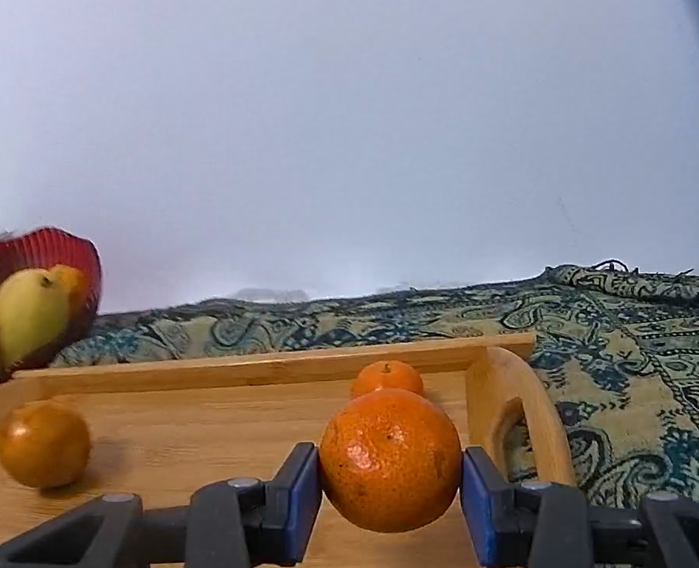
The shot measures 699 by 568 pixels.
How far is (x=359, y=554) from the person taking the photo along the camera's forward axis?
0.672 feet

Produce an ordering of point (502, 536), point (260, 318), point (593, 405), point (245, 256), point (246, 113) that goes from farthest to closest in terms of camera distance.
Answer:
1. point (245, 256)
2. point (246, 113)
3. point (260, 318)
4. point (593, 405)
5. point (502, 536)

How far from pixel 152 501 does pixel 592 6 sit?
586 millimetres

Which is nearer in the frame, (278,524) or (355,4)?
(278,524)

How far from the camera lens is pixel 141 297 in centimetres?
71.2

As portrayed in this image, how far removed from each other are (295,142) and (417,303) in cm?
23.2

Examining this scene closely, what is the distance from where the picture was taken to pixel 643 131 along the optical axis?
54.3 centimetres

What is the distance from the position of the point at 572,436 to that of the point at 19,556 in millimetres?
255

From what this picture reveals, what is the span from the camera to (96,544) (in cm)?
7.1

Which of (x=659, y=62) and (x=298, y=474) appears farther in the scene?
(x=659, y=62)

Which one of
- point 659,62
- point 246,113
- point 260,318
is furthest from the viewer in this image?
point 246,113

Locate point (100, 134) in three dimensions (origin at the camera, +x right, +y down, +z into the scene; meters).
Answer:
(-0.311, -0.188, 0.655)

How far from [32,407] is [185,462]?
0.087 m

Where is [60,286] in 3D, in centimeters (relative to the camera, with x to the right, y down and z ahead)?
(-25.8, -0.1, 46.9)

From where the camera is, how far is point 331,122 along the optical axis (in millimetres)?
604

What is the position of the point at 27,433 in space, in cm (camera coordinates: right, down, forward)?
(-16.3, 7.2, 25.1)

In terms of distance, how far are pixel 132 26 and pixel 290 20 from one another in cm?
19.9

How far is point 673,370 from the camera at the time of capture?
1.014ft

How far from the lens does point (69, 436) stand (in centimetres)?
26.3

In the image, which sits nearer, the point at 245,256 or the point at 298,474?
the point at 298,474

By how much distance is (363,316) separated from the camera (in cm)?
49.4

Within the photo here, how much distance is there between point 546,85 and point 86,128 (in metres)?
0.544

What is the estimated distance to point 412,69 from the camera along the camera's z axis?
57.2 cm
